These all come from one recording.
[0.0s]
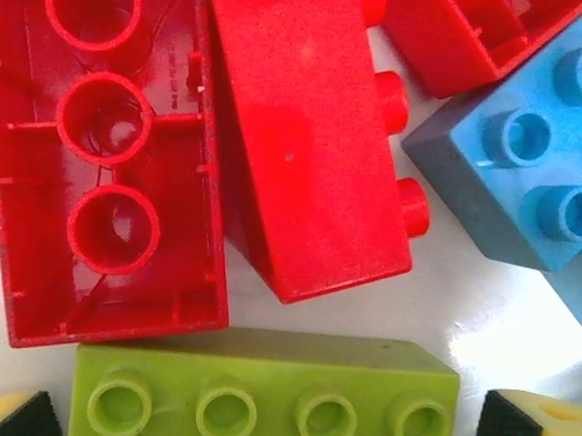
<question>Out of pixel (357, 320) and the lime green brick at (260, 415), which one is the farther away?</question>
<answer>Pixel (357, 320)</answer>
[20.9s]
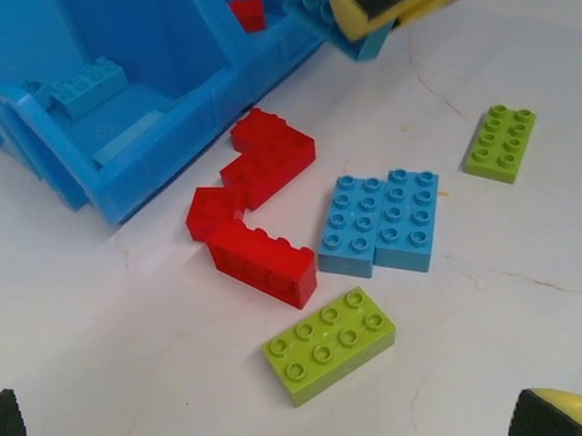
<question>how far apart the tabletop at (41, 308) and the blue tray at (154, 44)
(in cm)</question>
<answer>About 22.6 centimeters</answer>
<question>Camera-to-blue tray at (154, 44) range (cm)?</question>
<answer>About 40.0 centimeters</answer>
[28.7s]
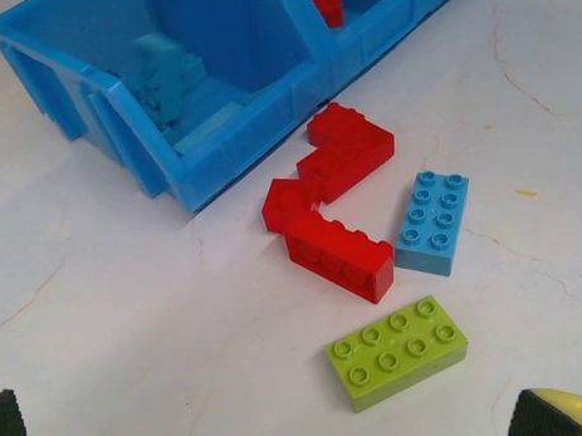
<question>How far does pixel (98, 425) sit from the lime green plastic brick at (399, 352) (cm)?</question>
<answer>About 16.8 centimeters</answer>
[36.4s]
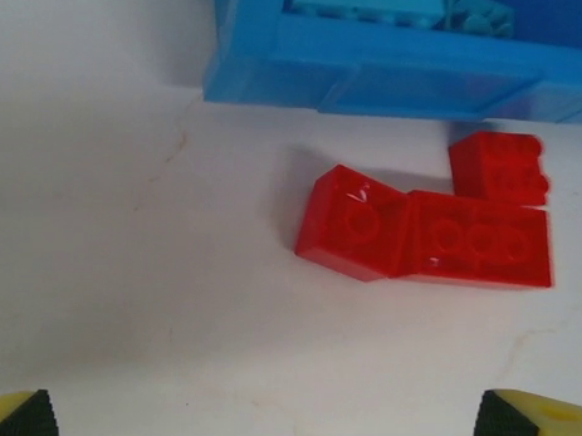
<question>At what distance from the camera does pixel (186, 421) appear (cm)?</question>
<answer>About 15.8 centimeters</answer>
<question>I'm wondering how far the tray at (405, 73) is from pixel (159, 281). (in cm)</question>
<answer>About 10.5 centimeters</answer>
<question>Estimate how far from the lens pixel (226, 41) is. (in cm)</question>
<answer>About 13.7 centimeters</answer>
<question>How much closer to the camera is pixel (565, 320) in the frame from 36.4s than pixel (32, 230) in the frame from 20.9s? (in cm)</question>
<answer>12.7 centimeters</answer>
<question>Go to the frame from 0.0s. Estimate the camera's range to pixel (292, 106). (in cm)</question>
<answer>About 6.2 centimeters</answer>
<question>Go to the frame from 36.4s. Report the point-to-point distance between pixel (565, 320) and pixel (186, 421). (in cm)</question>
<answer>About 17.3 centimeters</answer>
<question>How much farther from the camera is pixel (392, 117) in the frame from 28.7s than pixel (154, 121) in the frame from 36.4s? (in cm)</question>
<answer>21.8 centimeters</answer>
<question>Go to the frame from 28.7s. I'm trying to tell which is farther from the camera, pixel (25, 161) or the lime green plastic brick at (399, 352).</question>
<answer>Pixel (25, 161)</answer>
